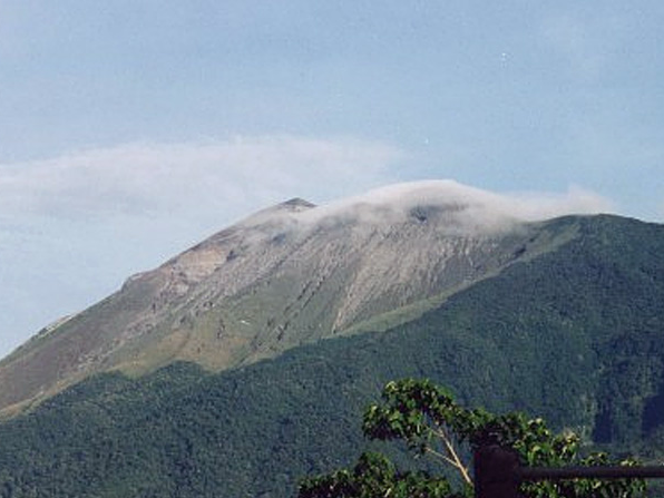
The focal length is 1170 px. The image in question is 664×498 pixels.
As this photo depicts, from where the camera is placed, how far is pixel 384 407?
21616 millimetres

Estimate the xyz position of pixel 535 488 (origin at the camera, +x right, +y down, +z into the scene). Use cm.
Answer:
(338, 399, 1932)

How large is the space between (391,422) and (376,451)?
197 centimetres

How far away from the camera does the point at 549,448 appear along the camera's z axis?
2108 centimetres

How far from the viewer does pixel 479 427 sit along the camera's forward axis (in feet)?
71.6

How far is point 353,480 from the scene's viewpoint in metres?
21.8

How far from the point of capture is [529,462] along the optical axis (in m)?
19.9

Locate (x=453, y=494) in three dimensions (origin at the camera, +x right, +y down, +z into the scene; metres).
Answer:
(2.21, 4.45, 21.10)

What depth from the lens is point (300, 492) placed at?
22376 mm

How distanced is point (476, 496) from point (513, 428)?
1799 centimetres

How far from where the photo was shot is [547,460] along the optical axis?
20331 mm

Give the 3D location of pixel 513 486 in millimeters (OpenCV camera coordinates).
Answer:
(667, 875, 4284)

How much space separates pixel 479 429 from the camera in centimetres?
2181

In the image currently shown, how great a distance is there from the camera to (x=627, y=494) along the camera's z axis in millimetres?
20778
